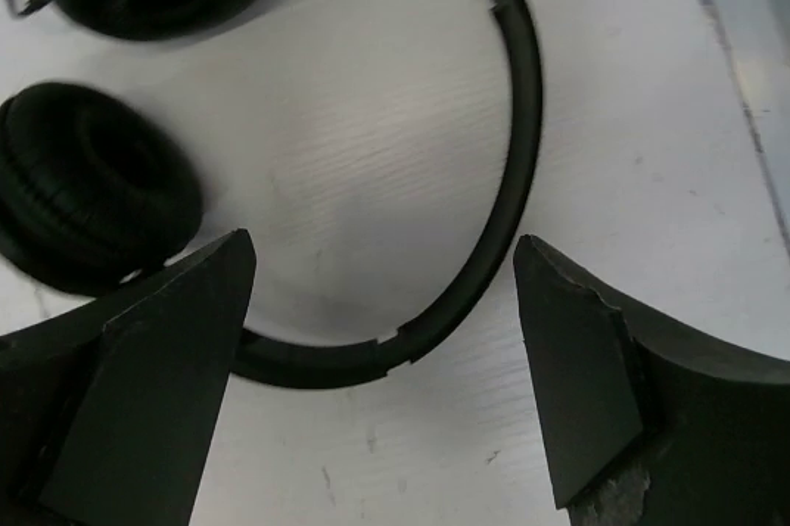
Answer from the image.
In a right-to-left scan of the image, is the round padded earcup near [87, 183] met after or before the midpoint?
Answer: After
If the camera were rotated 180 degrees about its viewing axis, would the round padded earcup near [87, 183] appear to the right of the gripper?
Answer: Yes
